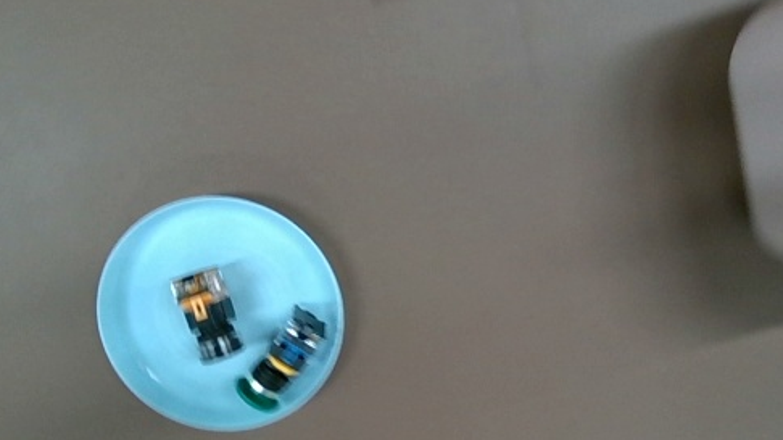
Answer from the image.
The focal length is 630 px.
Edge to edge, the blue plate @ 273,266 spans 18.7 centimetres.
